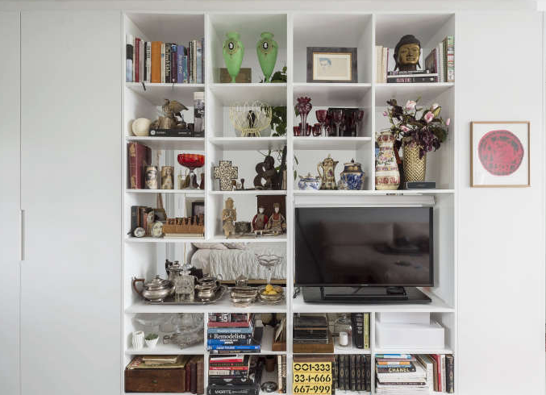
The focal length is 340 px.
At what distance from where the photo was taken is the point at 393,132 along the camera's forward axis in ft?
7.40

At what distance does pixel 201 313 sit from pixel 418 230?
64.8 inches

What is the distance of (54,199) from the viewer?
2.21 metres

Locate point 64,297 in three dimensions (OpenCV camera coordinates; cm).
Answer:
(-132, 63, 221)

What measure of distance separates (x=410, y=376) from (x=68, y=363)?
2.15 metres

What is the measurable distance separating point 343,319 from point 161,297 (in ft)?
4.21

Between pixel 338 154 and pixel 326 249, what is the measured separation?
773 millimetres

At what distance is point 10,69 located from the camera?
221cm

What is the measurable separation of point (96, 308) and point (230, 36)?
1.95 meters

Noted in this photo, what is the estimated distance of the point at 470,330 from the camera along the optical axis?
7.01 ft

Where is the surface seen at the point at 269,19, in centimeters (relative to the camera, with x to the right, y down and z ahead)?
(-2, -117, 225)

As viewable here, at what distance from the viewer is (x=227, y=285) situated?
8.56 ft

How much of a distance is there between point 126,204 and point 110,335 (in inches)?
33.0

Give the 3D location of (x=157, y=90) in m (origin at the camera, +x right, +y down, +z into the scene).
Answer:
(-0.78, -0.72, 2.33)

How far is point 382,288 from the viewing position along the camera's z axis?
7.74ft

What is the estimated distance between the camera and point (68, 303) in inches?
86.9

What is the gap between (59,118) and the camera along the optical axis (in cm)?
221

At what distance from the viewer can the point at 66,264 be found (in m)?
2.21
